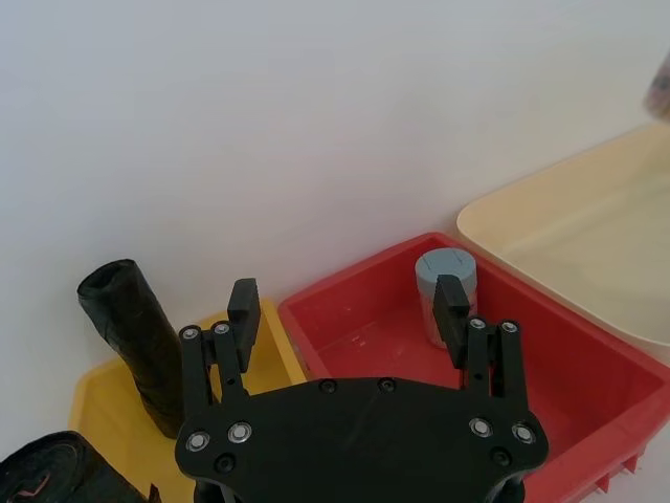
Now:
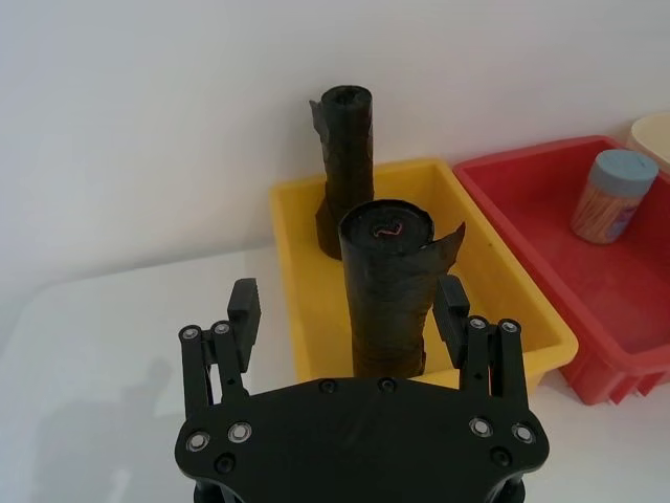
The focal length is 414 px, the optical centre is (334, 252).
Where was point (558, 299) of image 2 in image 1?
hidden
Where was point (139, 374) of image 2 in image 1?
out of view
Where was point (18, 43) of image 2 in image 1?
out of view
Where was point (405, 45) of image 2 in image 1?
[170, 206]
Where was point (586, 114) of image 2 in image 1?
[406, 217]
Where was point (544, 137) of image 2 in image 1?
[372, 249]
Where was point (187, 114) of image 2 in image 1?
out of view
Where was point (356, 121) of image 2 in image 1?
[119, 300]
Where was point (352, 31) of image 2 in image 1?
[102, 209]
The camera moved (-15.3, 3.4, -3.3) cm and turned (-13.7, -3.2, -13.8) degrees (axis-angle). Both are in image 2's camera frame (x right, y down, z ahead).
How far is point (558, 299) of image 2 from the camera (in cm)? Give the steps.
Match in image 1: hidden, so can't triangulate
Depth ≈ 29.3 cm
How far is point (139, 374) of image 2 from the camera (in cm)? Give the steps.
Match in image 1: out of view, so can't triangulate
Depth ≈ 34.5 cm
